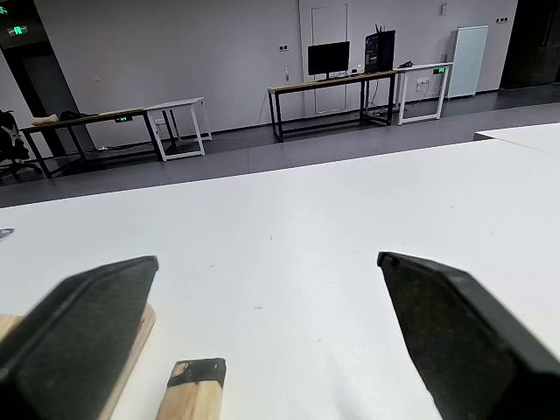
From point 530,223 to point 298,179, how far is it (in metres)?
0.23

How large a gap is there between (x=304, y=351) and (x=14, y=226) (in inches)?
16.34

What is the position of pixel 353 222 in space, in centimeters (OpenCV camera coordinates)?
(6.9, -0.6, 24.2)

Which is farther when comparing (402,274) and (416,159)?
(416,159)

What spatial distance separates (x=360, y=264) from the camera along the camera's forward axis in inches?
7.57

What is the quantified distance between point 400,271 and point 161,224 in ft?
0.87

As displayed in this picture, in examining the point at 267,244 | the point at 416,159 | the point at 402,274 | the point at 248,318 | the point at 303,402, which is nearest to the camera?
the point at 402,274

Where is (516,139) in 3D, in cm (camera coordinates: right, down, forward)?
(33.8, -12.7, 37.3)

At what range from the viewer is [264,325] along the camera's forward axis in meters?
0.16

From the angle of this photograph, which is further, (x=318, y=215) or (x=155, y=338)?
(x=318, y=215)

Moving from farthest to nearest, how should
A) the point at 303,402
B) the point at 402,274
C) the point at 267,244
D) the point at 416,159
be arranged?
1. the point at 416,159
2. the point at 267,244
3. the point at 303,402
4. the point at 402,274

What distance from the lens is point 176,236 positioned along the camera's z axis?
0.26 metres

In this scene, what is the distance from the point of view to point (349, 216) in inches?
9.90

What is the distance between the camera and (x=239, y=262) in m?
0.22

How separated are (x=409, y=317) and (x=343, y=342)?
0.237 ft

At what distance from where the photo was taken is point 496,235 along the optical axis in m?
0.20

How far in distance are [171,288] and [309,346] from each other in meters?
0.11

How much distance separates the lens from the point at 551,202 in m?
0.23

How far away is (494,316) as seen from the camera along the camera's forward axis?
54 millimetres

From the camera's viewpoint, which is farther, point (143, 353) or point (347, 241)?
point (347, 241)

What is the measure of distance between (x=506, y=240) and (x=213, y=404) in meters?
0.22

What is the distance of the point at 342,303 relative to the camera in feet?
0.54

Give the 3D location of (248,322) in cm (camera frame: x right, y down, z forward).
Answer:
(-1.8, 5.8, 16.4)
